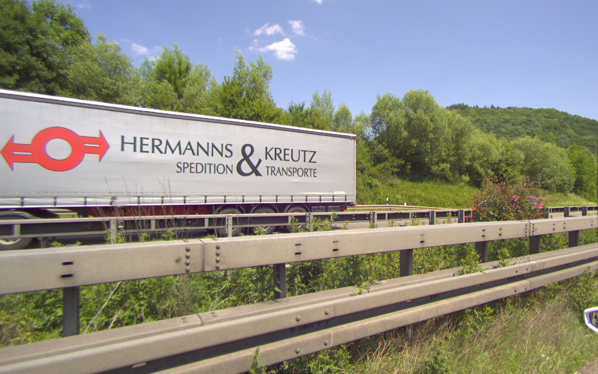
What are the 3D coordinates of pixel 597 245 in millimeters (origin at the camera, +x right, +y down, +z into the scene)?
(4302, 784, 4458)

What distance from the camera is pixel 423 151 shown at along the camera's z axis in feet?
119

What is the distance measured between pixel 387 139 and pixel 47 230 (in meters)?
36.3

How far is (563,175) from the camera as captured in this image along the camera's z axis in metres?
56.4

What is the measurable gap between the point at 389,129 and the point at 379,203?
12.9 m

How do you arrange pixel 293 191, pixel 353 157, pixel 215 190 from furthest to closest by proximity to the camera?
pixel 353 157 > pixel 293 191 > pixel 215 190

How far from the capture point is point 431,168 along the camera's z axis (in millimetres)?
37545

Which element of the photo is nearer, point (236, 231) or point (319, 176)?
point (236, 231)

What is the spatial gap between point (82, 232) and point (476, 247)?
4524 millimetres

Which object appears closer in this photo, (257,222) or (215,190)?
(257,222)

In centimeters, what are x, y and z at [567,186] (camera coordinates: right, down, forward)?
(5002, -51, 5775)

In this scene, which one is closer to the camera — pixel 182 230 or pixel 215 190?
pixel 182 230

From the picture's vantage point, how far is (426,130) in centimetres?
3497

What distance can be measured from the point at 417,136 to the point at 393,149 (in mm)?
3456

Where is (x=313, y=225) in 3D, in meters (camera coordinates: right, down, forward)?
(0.17, 0.49, 4.33)

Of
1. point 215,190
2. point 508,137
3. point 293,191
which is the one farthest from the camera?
point 508,137

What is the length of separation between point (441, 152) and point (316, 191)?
30882mm

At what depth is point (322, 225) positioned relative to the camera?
14.6ft

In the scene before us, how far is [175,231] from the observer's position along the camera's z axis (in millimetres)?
3524

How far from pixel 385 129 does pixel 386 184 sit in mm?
8159

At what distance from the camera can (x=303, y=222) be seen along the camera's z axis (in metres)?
4.87

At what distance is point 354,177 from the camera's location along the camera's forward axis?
530 inches

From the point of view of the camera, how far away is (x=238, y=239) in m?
9.74
